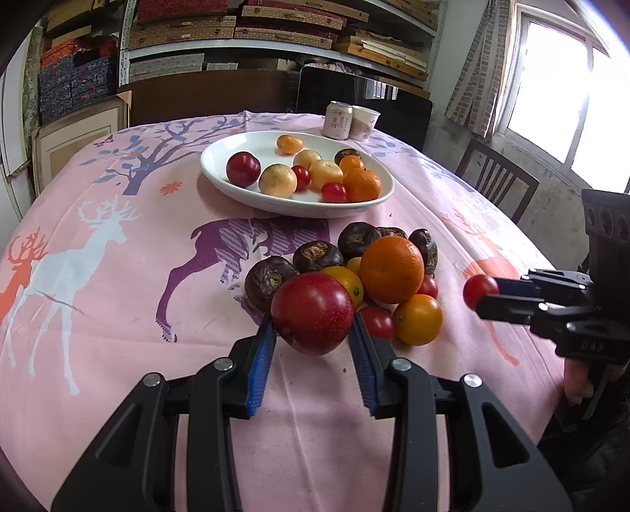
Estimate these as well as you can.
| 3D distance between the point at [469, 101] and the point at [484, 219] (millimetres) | 1334 |
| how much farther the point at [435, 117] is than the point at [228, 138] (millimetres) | 1050 |
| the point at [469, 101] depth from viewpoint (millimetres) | 1036 |
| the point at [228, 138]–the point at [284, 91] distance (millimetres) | 1006 |
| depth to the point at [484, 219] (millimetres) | 350 |
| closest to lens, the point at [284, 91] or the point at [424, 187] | point at [424, 187] |
